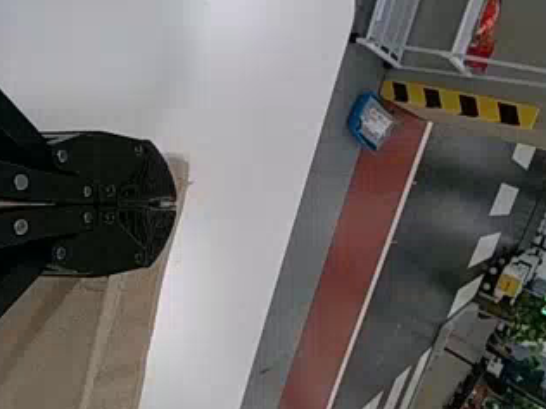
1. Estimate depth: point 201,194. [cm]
40.4
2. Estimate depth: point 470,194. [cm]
450.1
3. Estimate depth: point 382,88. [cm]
207.2
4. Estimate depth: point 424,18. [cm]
190.3
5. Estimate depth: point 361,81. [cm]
193.7
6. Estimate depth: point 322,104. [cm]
47.9
